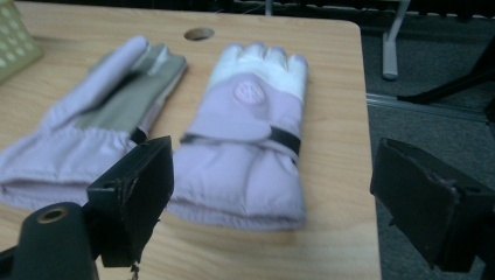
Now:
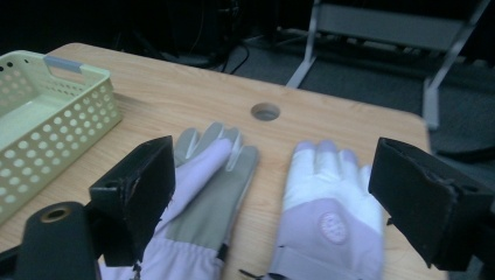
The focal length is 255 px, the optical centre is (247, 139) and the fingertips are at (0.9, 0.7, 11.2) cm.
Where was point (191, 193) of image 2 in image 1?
[102, 86]
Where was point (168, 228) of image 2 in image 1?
[78, 120]
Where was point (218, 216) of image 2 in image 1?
[134, 107]
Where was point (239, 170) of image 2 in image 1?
[162, 73]
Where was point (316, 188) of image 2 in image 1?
[236, 68]
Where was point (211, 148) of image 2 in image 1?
[124, 46]
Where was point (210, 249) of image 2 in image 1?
[121, 131]
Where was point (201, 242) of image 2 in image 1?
[111, 127]
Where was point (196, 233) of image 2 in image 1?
[107, 121]
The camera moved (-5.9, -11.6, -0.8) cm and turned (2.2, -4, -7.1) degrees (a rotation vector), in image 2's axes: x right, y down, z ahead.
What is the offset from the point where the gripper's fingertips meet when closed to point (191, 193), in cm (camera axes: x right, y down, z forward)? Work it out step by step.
Match in image 1: (102, 86)
Lens distortion: small
Without the rotation = (102, 86) rotated by (-2.2, 4, 7.1) degrees = (132, 82)
Shift in y = 82 − 193 = -111 px
Pixels from centre = 82 − 139 = -57 px
Depth = (focal length × move down − pixels from centre × move ahead) ÷ shift = (255 × (-11.6) − (-57) × (-0.8)) ÷ (-111) = (-2958 − 45.6) ÷ (-111) = -3003.6 ÷ (-111) = 27.1 cm
Right of the camera = (x − centre x) × depth ÷ focal length = (191 − 247) × 27.1 ÷ 255 = -6.0 cm
Down from the camera = (y − centre y) × depth ÷ focal length = (193 − 139) × 27.1 ÷ 255 = 5.7 cm
Offset = (right, down, depth) − fingertips = (-6.0, 5.7, 27.1) − (0.9, 0.7, 11.2) = (-6.9, 5.0, 15.9) cm
Would the fingertips close on that exact spot? no
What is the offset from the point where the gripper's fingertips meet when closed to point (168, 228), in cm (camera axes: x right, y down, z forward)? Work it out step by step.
Match in image 1: (78, 120)
Lens distortion: small
Without the rotation = (78, 120) rotated by (-2.2, 4, 7.1) degrees = (106, 112)
Shift in y = 112 − 228 = -116 px
Pixels from centre = 112 − 139 = -27 px
Depth = (focal length × move down − pixels from centre × move ahead) ÷ shift = (255 × (-11.6) − (-27) × (-0.8)) ÷ (-116) = (-2958 − 21.6) ÷ (-116) = -2979.6 ÷ (-116) = 25.7 cm
Right of the camera = (x − centre x) × depth ÷ focal length = (168 − 247) × 25.7 ÷ 255 = -8.0 cm
Down from the camera = (y − centre y) × depth ÷ focal length = (228 − 139) × 25.7 ÷ 255 = 9.0 cm
Offset = (right, down, depth) − fingertips = (-8.0, 9.0, 25.7) − (0.9, 0.7, 11.2) = (-8.9, 8.3, 14.5) cm
Would the fingertips close on that exact spot? no
